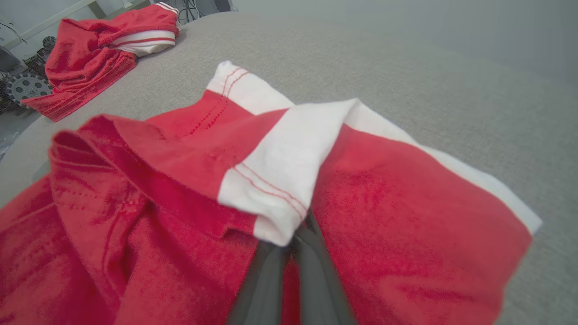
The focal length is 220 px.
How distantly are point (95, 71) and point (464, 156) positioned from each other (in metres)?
0.42

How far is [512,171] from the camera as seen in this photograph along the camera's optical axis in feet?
0.39

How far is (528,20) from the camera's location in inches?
12.59

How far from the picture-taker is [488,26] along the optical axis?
0.36 metres

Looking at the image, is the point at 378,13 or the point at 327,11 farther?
the point at 327,11

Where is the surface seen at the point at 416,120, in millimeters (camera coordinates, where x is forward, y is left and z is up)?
(151, -87, 40)

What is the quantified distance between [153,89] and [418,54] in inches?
11.17

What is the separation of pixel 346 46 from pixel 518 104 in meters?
0.16

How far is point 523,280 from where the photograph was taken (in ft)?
0.29

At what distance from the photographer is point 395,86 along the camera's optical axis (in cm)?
17.8

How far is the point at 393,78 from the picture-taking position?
0.19 meters

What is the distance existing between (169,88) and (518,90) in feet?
1.05

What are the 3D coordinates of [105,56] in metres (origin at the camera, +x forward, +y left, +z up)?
(0.295, 0.249, 0.168)

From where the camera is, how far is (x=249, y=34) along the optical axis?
30.3cm

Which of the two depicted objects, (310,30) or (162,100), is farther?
(310,30)

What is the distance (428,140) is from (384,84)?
0.07 m

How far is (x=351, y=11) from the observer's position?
1.688ft

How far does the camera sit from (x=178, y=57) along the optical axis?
0.30m

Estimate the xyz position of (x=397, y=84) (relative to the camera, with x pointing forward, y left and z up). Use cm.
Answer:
(18.0, -8.8, 7.7)

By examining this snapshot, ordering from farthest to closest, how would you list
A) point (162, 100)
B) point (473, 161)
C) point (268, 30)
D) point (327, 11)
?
point (327, 11), point (268, 30), point (162, 100), point (473, 161)

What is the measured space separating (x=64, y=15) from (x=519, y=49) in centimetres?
238.7

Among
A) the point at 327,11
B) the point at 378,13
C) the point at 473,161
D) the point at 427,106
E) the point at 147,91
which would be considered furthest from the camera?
the point at 327,11

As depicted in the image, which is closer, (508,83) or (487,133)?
(487,133)
